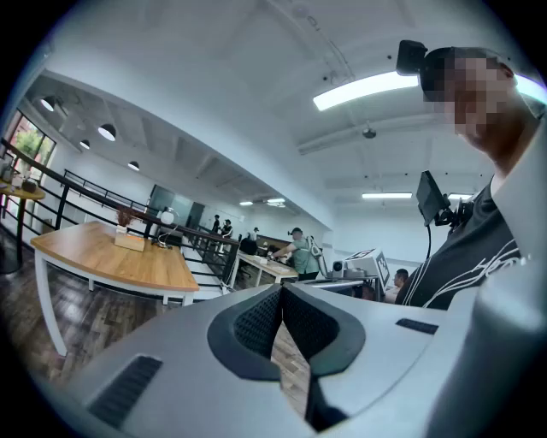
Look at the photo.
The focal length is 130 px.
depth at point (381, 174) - 129.7 in
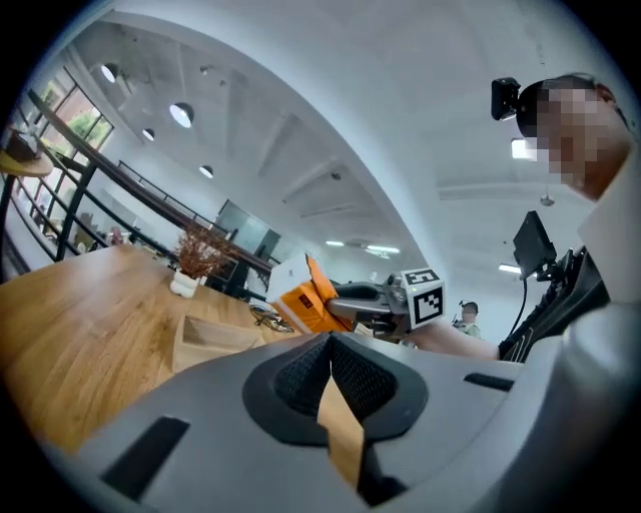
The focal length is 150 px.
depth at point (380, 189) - 68.7 in
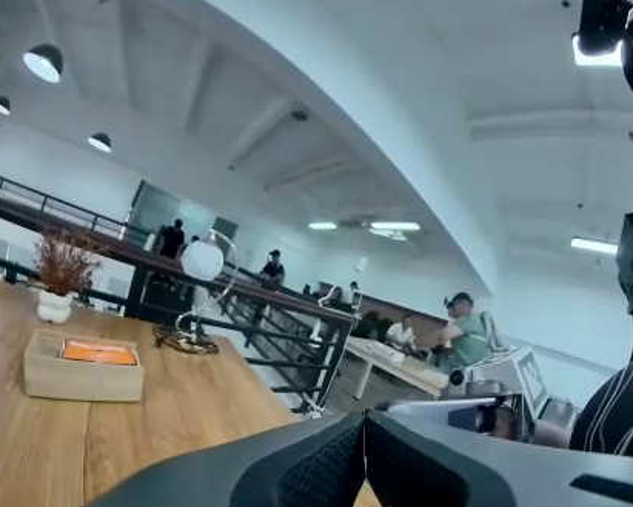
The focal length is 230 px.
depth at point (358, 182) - 213.1 in
